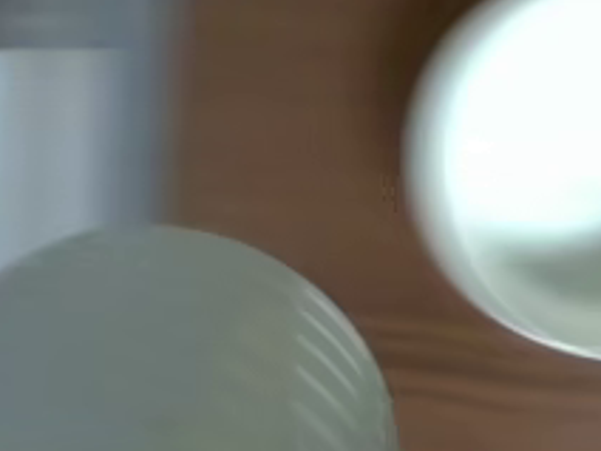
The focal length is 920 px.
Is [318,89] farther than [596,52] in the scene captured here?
Yes

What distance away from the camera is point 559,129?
1.041 ft

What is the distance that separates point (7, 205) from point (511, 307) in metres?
0.196

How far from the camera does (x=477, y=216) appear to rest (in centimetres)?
32.3

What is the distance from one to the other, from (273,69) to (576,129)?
11.3 centimetres

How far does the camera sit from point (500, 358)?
0.323m

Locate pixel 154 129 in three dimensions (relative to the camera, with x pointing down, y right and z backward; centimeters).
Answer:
(-3.7, -5.4, -35.2)

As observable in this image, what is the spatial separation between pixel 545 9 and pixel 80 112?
178mm

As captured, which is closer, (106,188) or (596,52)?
(596,52)

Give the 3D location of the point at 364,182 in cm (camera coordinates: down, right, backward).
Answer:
(-1.6, 2.4, -33.5)

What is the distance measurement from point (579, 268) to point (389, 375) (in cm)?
7.7

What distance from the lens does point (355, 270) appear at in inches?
13.18

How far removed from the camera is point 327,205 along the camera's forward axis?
13.30 inches

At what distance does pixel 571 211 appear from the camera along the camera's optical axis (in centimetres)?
31.6

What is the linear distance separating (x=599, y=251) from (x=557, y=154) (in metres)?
0.037

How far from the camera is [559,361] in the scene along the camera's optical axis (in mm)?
318

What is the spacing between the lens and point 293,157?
0.341 metres

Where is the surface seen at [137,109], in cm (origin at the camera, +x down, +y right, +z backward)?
(-4.4, -6.1, -35.3)

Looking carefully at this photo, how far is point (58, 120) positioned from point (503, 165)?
170 mm

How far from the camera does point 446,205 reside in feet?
1.057
